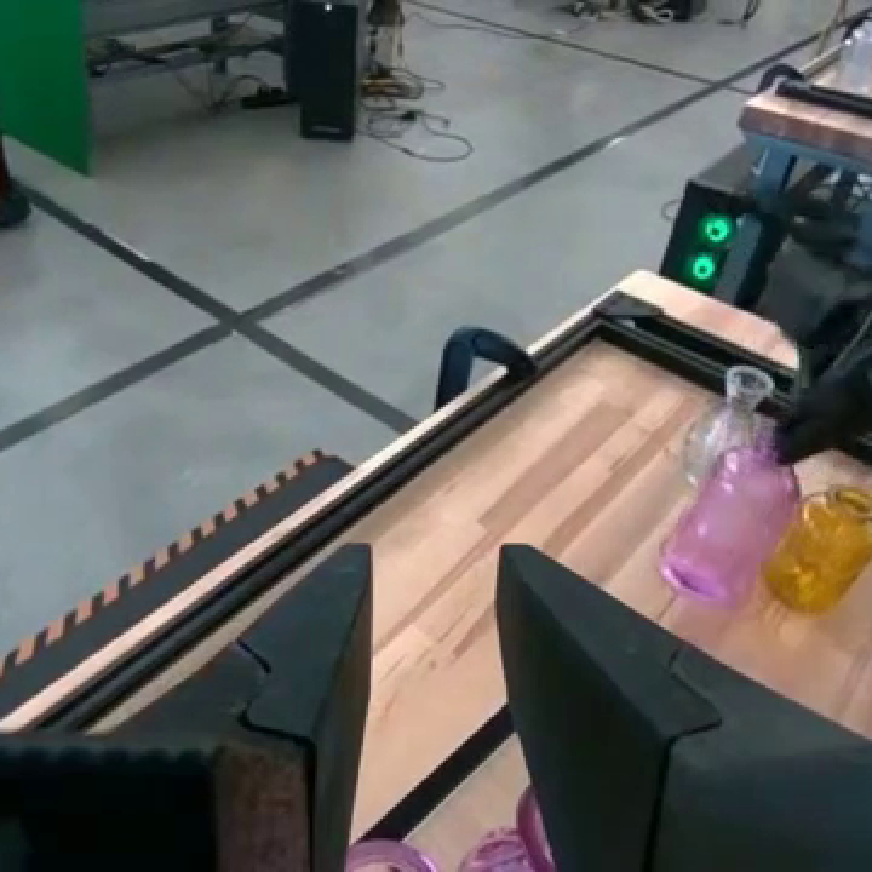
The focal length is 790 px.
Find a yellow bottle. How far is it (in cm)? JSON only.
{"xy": [834, 536], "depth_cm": 57.1}
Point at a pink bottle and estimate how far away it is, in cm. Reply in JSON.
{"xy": [725, 536], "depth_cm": 53.4}
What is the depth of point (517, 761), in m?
0.502
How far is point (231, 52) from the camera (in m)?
3.748
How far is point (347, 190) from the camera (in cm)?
323.4
